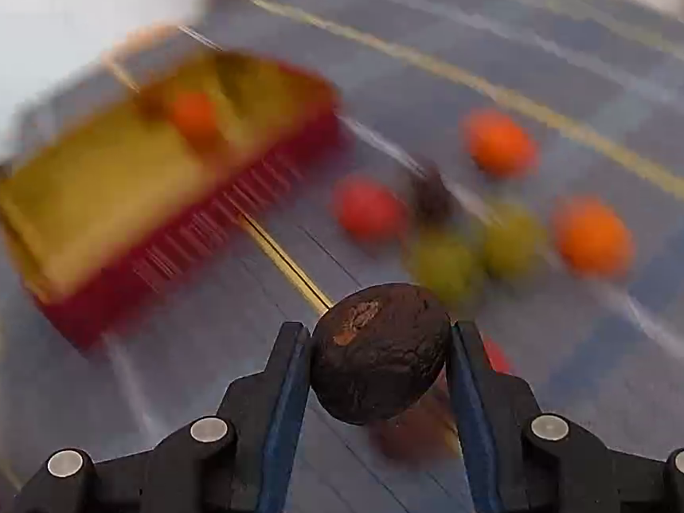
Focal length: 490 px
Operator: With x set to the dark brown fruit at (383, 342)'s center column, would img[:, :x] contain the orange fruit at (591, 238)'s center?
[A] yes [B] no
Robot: [B] no
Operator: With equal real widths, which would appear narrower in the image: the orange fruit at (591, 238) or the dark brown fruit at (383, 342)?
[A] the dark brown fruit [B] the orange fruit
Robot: [B] the orange fruit
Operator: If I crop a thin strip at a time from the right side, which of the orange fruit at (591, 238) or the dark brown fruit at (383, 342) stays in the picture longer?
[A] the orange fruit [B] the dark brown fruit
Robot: [B] the dark brown fruit
